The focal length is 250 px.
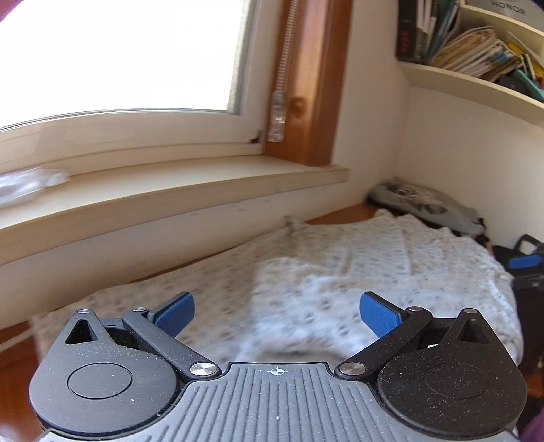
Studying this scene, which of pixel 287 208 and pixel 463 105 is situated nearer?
pixel 287 208

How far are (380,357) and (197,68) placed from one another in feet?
1.427

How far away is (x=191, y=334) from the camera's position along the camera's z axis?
0.201 meters

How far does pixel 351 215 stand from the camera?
1.862 ft

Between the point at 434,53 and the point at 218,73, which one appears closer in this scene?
the point at 218,73

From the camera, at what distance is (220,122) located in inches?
14.97

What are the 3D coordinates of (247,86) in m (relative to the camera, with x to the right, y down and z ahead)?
(-0.056, -0.255, 0.390)

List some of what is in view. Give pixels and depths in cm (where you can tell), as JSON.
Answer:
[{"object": "bright window", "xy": [119, 54]}, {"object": "shelf", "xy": [476, 82]}, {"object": "pale sill", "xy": [170, 190], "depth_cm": 21.8}]

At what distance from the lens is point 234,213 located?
0.345 metres

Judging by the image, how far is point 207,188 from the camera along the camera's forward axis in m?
0.251

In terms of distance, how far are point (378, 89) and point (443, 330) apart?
668mm

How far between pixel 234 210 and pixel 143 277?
151 mm

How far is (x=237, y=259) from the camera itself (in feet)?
1.055

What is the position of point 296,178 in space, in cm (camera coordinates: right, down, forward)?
(2.6, -7.7, 36.3)

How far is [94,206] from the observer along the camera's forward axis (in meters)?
0.163

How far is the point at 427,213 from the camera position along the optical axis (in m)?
0.607

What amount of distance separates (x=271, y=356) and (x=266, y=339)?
15 millimetres

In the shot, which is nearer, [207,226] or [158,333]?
[158,333]
